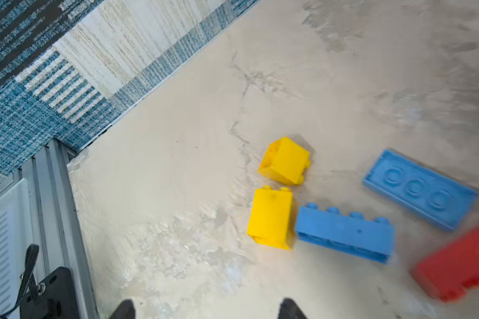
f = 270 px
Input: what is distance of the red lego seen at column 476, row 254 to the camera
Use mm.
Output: ~164 millimetres
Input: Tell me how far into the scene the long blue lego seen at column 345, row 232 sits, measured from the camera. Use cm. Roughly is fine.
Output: ~20 centimetres
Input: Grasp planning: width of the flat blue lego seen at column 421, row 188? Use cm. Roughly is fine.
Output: ~3 centimetres
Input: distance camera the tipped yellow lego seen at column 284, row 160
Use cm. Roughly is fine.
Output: ~25 centimetres
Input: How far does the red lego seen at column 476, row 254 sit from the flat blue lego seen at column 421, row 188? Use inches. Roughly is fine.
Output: ~2 inches
